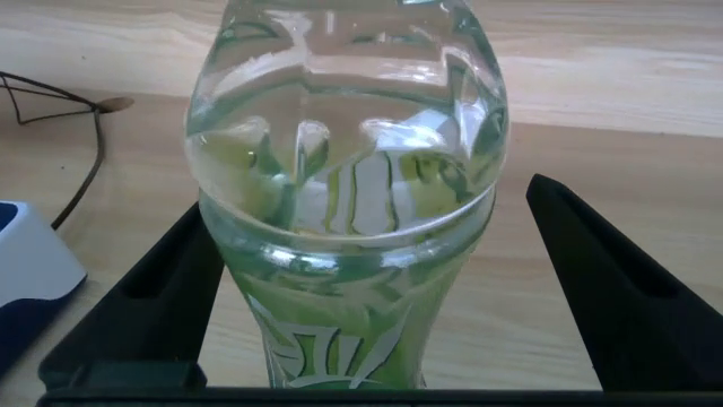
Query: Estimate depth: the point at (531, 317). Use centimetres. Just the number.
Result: 22.3
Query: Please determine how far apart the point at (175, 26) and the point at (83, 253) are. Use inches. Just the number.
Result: 11.1
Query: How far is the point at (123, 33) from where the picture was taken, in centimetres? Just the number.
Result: 43.7
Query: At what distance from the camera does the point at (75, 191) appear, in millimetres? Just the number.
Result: 325
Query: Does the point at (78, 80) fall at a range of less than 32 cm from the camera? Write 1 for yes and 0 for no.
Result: 0
